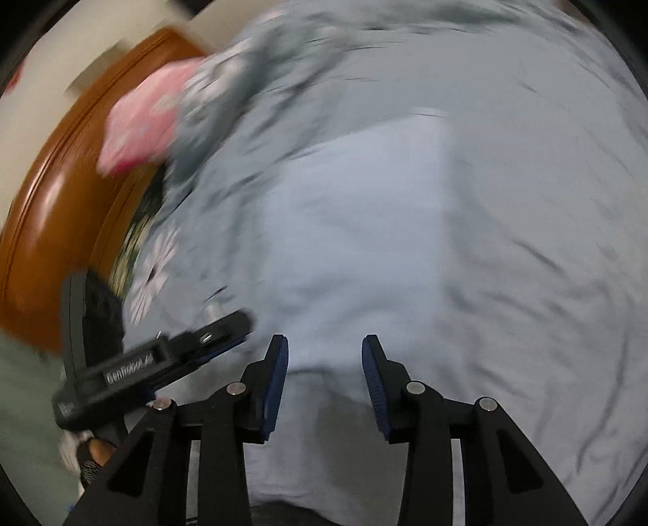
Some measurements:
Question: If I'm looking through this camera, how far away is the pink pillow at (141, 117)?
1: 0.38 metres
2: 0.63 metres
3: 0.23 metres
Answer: 1

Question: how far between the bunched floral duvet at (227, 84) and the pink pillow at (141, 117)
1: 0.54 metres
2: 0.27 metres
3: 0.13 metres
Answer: 2

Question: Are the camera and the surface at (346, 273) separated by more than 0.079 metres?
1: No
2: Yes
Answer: 2

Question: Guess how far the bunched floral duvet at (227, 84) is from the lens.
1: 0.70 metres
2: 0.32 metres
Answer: 2

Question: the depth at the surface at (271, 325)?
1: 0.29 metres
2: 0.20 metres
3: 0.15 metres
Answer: 2

